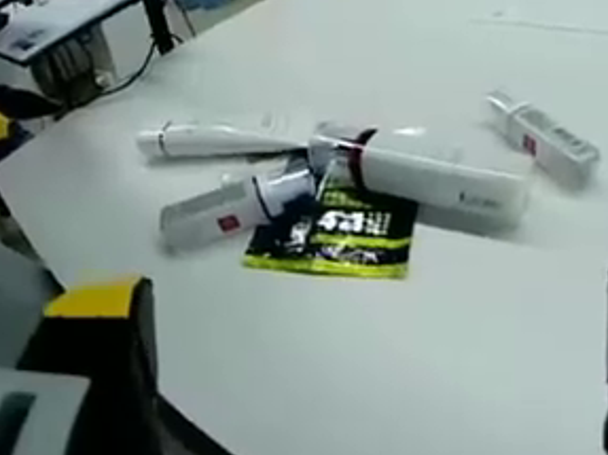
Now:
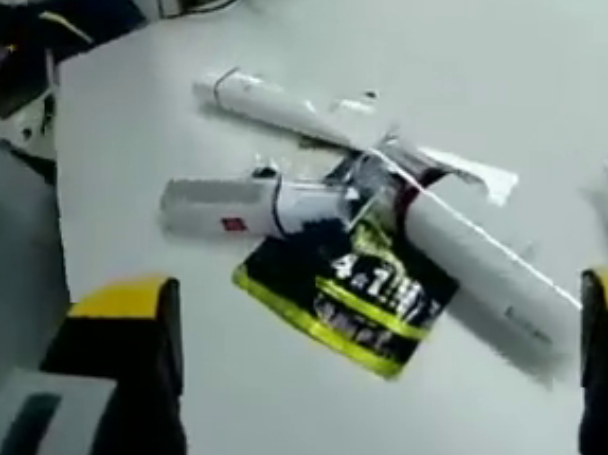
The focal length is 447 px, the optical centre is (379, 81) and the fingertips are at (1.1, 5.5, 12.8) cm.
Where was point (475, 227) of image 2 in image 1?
[412, 156]
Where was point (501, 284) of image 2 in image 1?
[448, 180]
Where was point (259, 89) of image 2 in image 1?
[199, 131]
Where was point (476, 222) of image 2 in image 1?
[411, 152]
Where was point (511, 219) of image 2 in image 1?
[434, 141]
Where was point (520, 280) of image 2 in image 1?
[460, 172]
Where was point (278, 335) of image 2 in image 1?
[297, 283]
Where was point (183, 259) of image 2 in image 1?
[189, 267]
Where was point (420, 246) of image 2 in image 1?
[377, 187]
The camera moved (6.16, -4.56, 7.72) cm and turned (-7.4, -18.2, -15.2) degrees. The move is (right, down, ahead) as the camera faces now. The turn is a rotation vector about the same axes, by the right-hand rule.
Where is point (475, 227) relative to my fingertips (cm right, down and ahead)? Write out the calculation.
Same point in image 1: (412, 156)
Lens distortion: too large to triangulate
Estimated depth ≈ 21.6 cm
Right of the camera ≈ 4.9 cm
Down from the camera ≈ 7.5 cm
Offset = (right, down, depth) − fingertips = (4.9, 7.5, 21.6) − (1.1, 5.5, 12.8) = (3.8, 2.0, 8.8) cm
Between the fingers? no
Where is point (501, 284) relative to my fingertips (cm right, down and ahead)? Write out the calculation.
Same point in image 1: (448, 180)
Lens distortion: too large to triangulate
Estimated depth ≈ 19.2 cm
Right of the camera ≈ 5.8 cm
Down from the camera ≈ 9.7 cm
Offset = (right, down, depth) − fingertips = (5.8, 9.7, 19.2) − (1.1, 5.5, 12.8) = (4.7, 4.2, 6.4) cm
Between the fingers? no
